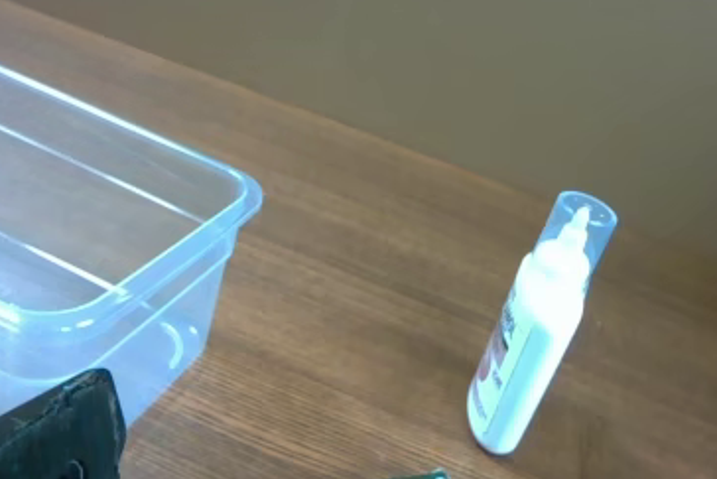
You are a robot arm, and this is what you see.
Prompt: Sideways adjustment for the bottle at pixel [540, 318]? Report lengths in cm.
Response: That's 4.3 centimetres right.

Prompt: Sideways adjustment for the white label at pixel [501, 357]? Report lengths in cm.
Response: That's 2.7 centimetres right.

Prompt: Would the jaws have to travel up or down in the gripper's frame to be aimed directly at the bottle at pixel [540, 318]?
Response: It's down in the gripper's frame.

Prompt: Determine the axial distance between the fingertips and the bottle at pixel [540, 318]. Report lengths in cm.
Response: Approx. 16.9 centimetres.

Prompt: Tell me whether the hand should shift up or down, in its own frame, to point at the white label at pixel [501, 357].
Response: The gripper should go down.

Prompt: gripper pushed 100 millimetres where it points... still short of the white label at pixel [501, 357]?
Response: Yes

